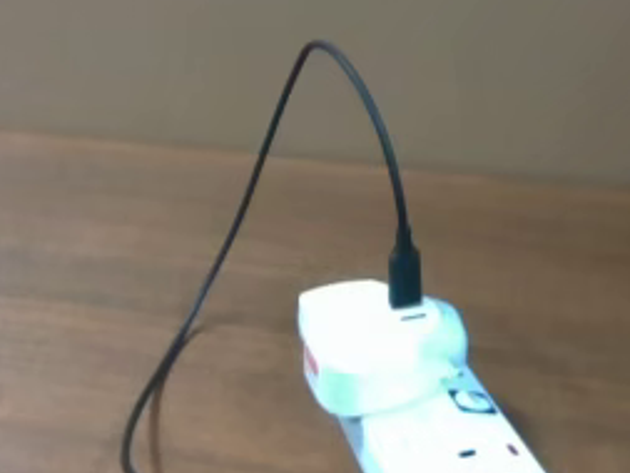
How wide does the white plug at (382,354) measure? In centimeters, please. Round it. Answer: ~7 centimeters
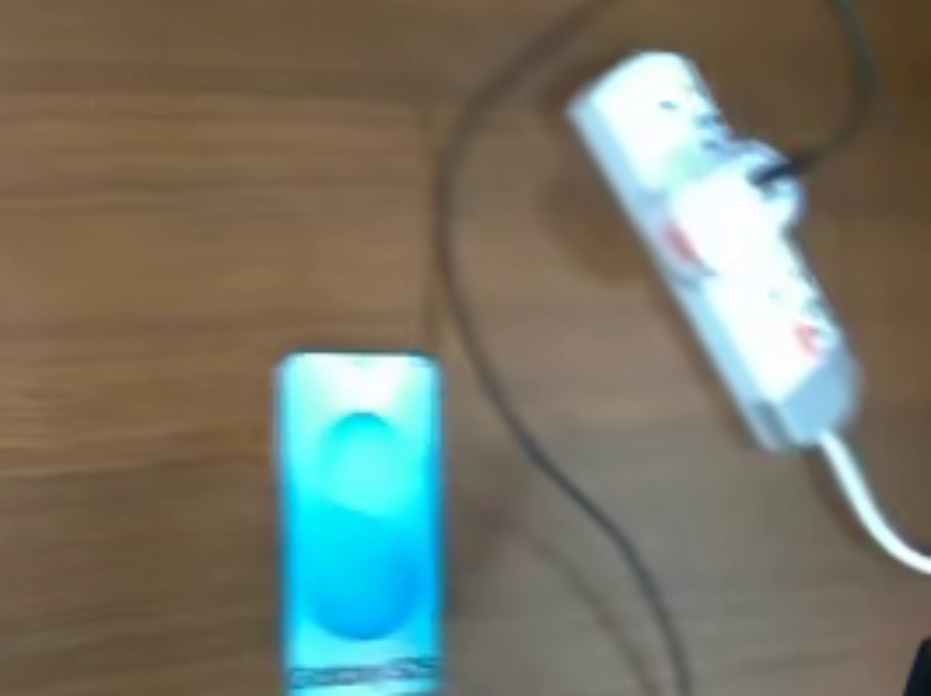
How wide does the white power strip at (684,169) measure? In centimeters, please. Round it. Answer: ~7 centimeters
